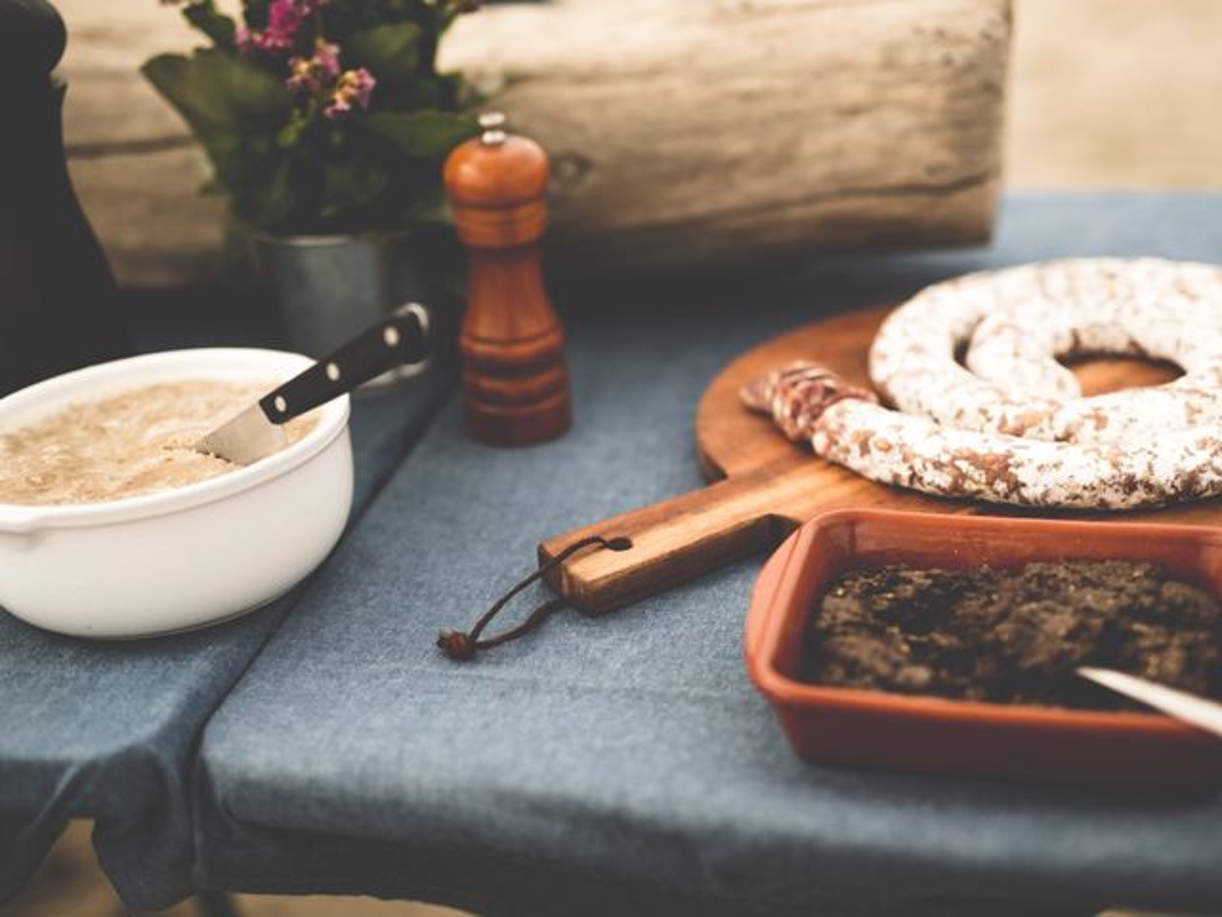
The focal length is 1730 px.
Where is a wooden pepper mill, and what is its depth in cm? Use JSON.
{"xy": [506, 289], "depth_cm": 89.4}
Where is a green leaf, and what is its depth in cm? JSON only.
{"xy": [220, 90], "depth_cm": 90.5}
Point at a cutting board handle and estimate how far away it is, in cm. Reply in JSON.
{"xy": [680, 537], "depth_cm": 79.1}
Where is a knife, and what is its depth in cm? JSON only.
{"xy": [321, 384], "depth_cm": 73.4}
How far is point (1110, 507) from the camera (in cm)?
77.7
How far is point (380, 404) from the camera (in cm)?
99.0
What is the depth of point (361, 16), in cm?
91.2
